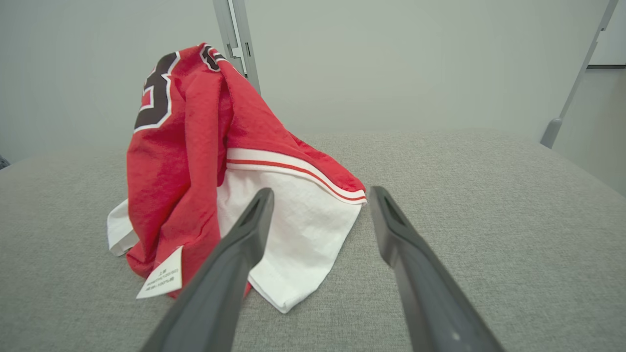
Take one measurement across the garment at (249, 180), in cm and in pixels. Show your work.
Physical size: about 20.2 cm
Edge pixels: (129, 148), (359, 210)
Apparent size = sqrt((359 - 129)^2 + (210 - 148)^2) = 238 px
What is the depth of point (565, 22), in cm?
60.4
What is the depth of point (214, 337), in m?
0.056
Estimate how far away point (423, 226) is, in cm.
23.5
